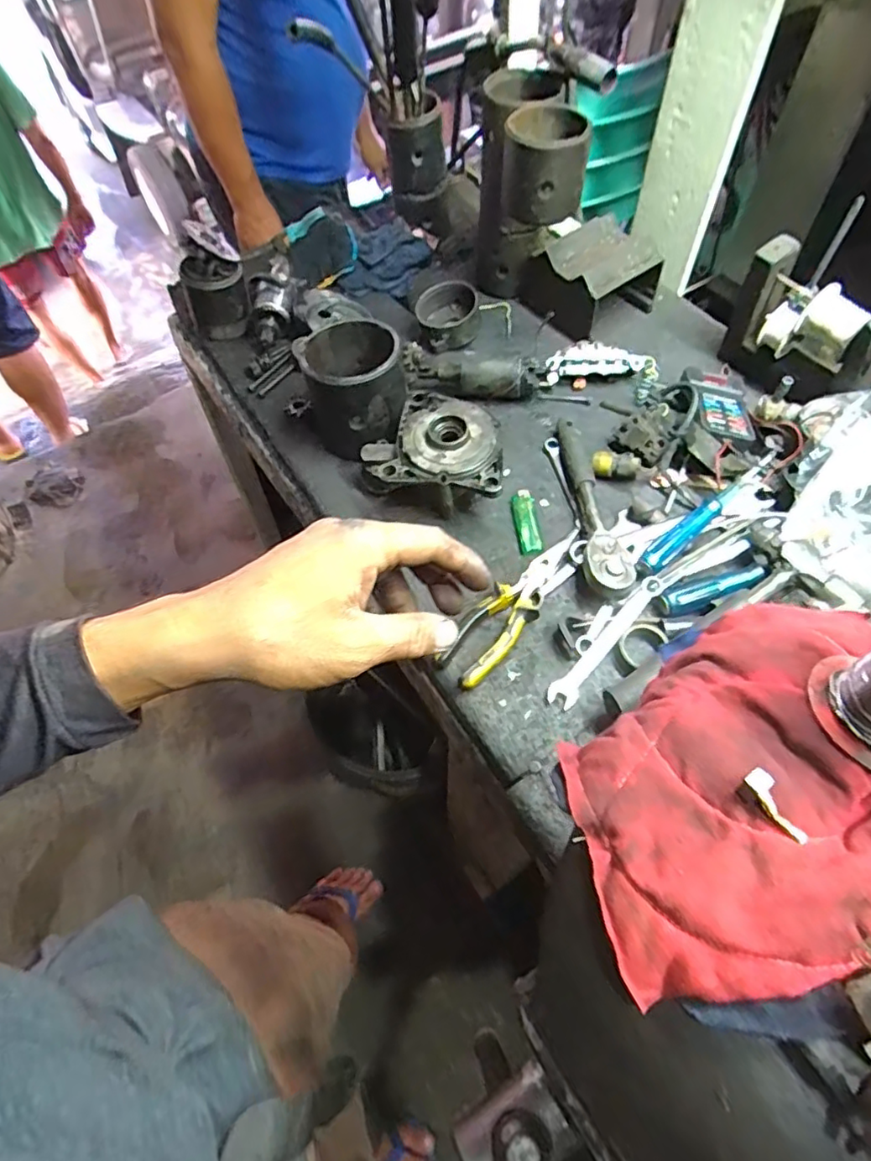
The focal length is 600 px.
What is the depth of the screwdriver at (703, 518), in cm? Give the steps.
Opposite edges: (639, 570), (775, 458)
True size across the line of sight ≈ 17.5 cm
Apparent size = √((775 − 639)² + (570 − 458)²) = 176 px
Distance = focal length × true size ÷ apparent size = 600 × 17.5 ÷ 176 = 59.7 cm
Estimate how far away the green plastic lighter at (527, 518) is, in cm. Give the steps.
Opposite edges: (519, 490), (532, 556)
True size across the line of sight ≈ 7.2 cm
Apparent size = √((532 − 519)² + (556 − 490)²) = 67 px
Distance = focal length × true size ÷ apparent size = 600 × 7.2 ÷ 67 = 64.5 cm
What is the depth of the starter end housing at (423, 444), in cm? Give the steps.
Opposite edges: (361, 450), (502, 449)
True size across the line of sight ≈ 15.0 cm
Apparent size = √((502 − 361)² + (450 − 449)²) = 141 px
Distance = focal length × true size ÷ apparent size = 600 × 15.0 ÷ 141 = 63.8 cm
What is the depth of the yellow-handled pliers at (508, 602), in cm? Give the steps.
Opposite edges: (582, 540), (460, 680)
True size across the line of sight ≈ 17.9 cm
Apparent size = √((582 − 460)² + (680 − 540)²) = 186 px
Distance = focal length × true size ÷ apparent size = 600 × 17.9 ÷ 186 = 57.7 cm
